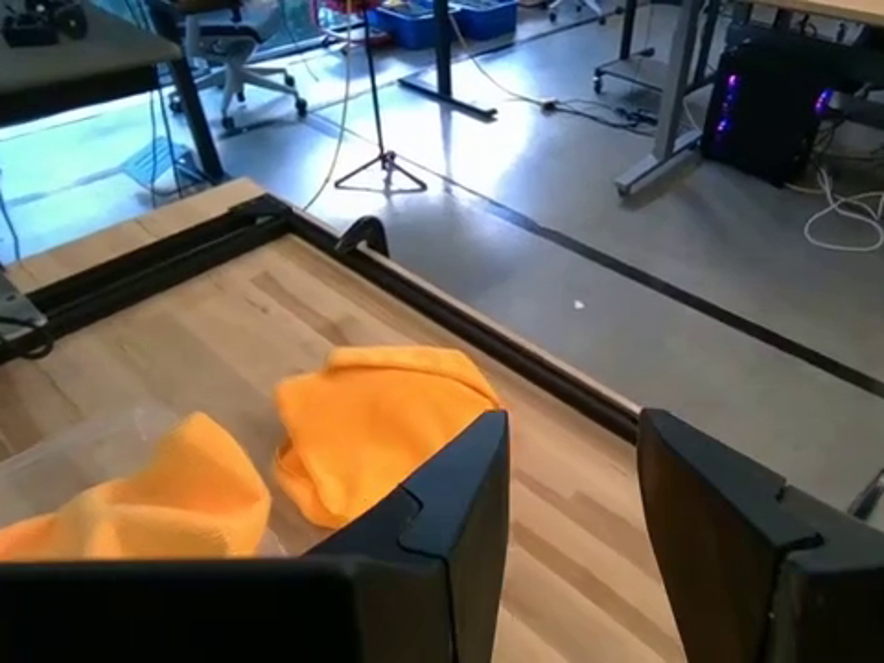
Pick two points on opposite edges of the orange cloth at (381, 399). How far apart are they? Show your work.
Physical size ≈ 17.6 cm
Edges: (279, 481), (445, 350)
Size in pixels = sqrt((445 - 279)^2 + (481 - 350)^2) = 211 px
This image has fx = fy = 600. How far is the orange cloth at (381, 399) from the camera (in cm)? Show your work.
Depth = focal length * physical size / size in pixels = 600 * 17.6 / 211 = 50.0 cm
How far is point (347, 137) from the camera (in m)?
3.108
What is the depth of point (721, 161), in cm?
300.3
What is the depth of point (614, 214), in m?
2.588
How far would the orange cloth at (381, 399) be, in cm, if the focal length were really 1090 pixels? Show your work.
Depth = focal length * physical size / size in pixels = 1090 * 17.6 / 211 = 90.9 cm
